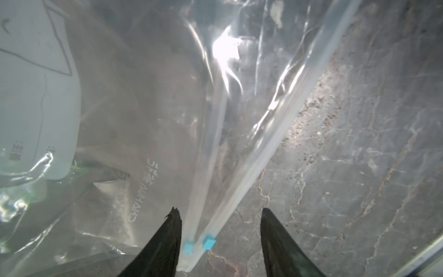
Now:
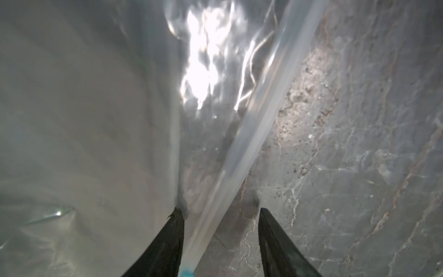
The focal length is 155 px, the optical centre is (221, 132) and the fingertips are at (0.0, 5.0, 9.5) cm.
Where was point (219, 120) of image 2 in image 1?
[254, 115]
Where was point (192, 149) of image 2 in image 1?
[230, 135]
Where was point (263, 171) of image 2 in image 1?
[281, 157]
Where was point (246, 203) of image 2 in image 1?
[265, 182]
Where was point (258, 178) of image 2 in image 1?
[276, 162]
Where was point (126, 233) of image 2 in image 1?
[166, 199]
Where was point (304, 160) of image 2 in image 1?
[312, 151]
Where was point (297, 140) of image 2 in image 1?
[309, 135]
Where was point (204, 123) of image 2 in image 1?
[241, 117]
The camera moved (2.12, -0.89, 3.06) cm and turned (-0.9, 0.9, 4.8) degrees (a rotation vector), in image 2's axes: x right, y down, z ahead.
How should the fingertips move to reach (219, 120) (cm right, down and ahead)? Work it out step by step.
Match in image 1: (254, 115)
Lens distortion: small
Without the rotation = (254, 115) rotated by (0.9, -0.9, -4.8) degrees = (250, 110)
Shift in x = 250 − 219 = 31 px
Pixels from centre = 250 − 221 = 29 px
Depth = (focal length × move right − pixels from centre × move ahead) ÷ shift = (155 × 2.12 − 29 × 3.06) ÷ 31 = (328.6 − 88.74) ÷ 31 = 239.86 ÷ 31 = 7.7 cm
Right of the camera = (x − centre x) × depth ÷ focal length = (219 − 221) × 7.7 ÷ 155 = -0.1 cm
Down from the camera = (y − centre y) × depth ÷ focal length = (120 − 132) × 7.7 ÷ 155 = -0.6 cm
From the fingertips = (right, down, depth) − fingertips = (-0.1, -0.6, 7.7) − (0.0, 5.0, 9.5) = (-0.1, -5.6, -1.8) cm
If I closed now, would that point be between the fingertips? no
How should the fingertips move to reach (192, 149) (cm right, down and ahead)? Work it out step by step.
Match in image 1: (230, 135)
Lens distortion: small
Without the rotation = (230, 135) rotated by (0.9, -0.9, -4.8) degrees = (228, 132)
Shift in x = 228 − 192 = 36 px
Pixels from centre = 228 − 221 = 7 px
Depth = (focal length × move right − pixels from centre × move ahead) ÷ shift = (155 × 2.12 − 7 × 3.06) ÷ 36 = (328.6 − 21.42) ÷ 36 = 307.18 ÷ 36 = 8.5 cm
Right of the camera = (x − centre x) × depth ÷ focal length = (192 − 221) × 8.5 ÷ 155 = -1.6 cm
Down from the camera = (y − centre y) × depth ÷ focal length = (149 − 132) × 8.5 ÷ 155 = 0.9 cm
From the fingertips = (right, down, depth) − fingertips = (-1.6, 0.9, 8.5) − (0.0, 5.0, 9.5) = (-1.6, -4.1, -1.0) cm
If I closed now, would that point be between the fingertips? no
